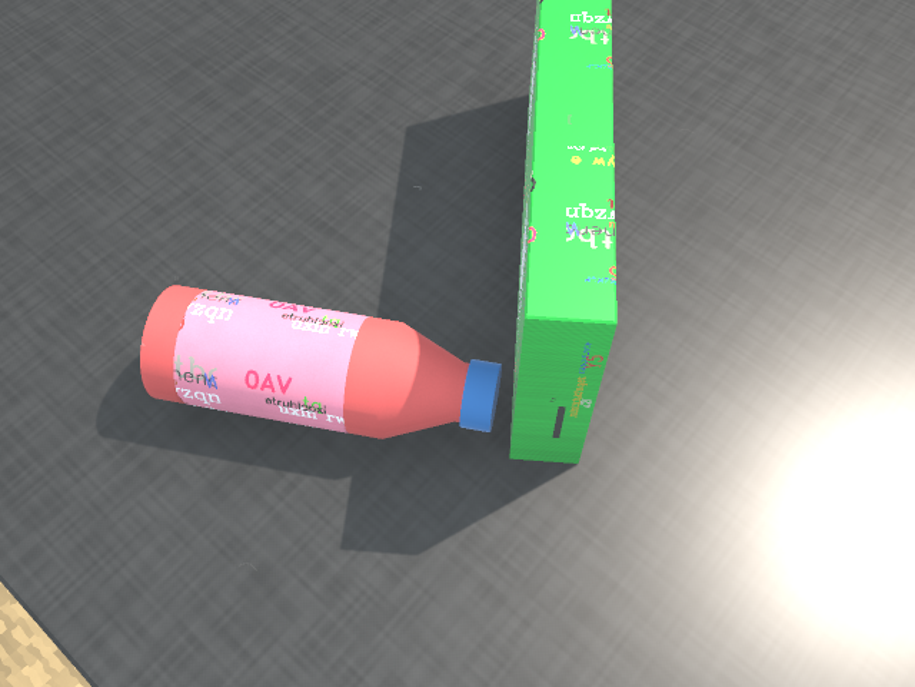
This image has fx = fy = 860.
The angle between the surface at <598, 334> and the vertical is 0 deg.
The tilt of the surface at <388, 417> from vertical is 20 deg.
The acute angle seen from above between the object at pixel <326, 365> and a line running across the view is 11 deg.
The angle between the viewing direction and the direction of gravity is 32 deg.
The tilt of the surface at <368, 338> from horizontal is 10 deg.
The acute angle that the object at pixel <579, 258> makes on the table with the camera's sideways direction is 85 deg.
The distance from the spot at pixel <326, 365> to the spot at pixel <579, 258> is 5 in.
